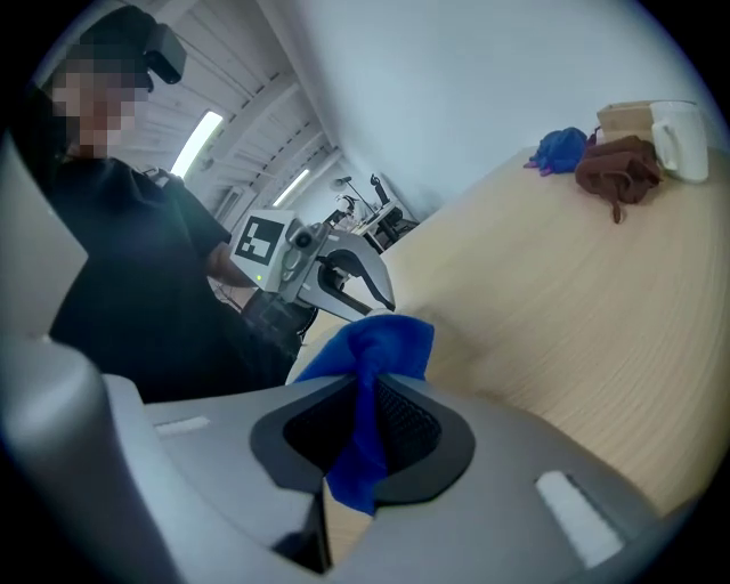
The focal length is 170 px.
How far into the scene is point x=272, y=237, counting from the camera?
Answer:
Somewhere near 6.7 inches.
Which one is closer up, the blue cloth @ x=372, y=359 or point x=376, y=267?
Answer:
Closer: the blue cloth @ x=372, y=359
